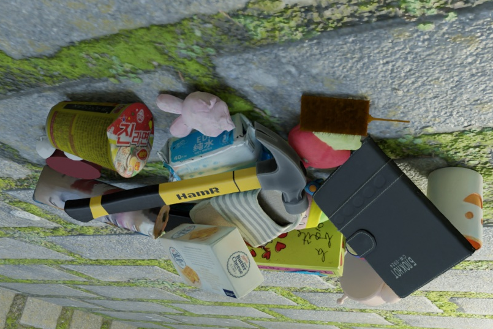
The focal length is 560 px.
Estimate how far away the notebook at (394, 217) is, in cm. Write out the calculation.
Endpoints: (337, 168), (438, 276)
Actual span ≈ 20.9 cm
Span in pixels = √((438 − 337)² + (276 − 168)²) = 148 px
Depth = focal length × actual span ÷ span in pixels = 560 × 20.9 ÷ 148 = 79.1 cm
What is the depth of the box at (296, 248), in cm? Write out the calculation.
Endpoints: (248, 246), (344, 256)
Actual span ≈ 17.6 cm
Span in pixels = √((344 − 248)² + (256 − 246)²) = 97 px
Depth = focal length × actual span ÷ span in pixels = 560 × 17.6 ÷ 97 = 101.6 cm
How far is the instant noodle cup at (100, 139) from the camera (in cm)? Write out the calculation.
Endpoints: (47, 136), (154, 136)
Actual span ≈ 14.4 cm
Span in pixels = 154 − 47 = 107 px
Depth = focal length × actual span ÷ span in pixels = 560 × 14.4 ÷ 107 = 75.4 cm
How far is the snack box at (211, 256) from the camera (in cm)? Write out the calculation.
Endpoints: (190, 223), (234, 298)
Actual span ≈ 14.7 cm
Span in pixels = √((234 − 190)² + (298 − 223)²) = 87 px
Depth = focal length × actual span ÷ span in pixels = 560 × 14.7 ÷ 87 = 94.6 cm
